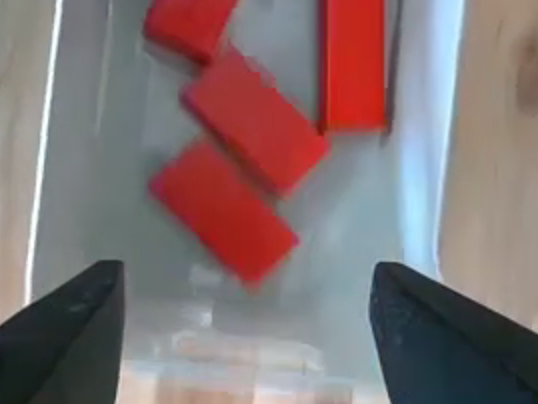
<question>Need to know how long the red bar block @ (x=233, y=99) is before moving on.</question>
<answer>5.8 centimeters</answer>
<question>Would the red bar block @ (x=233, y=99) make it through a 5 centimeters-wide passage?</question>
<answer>yes</answer>
